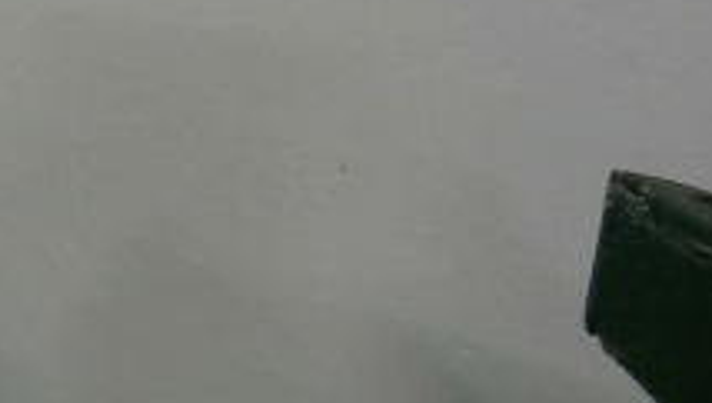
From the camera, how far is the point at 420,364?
It's about 125 millimetres away.
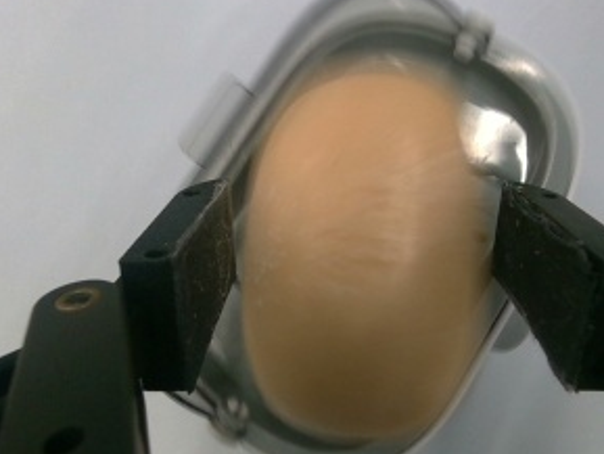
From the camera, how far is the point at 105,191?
It's about 181 millimetres away.
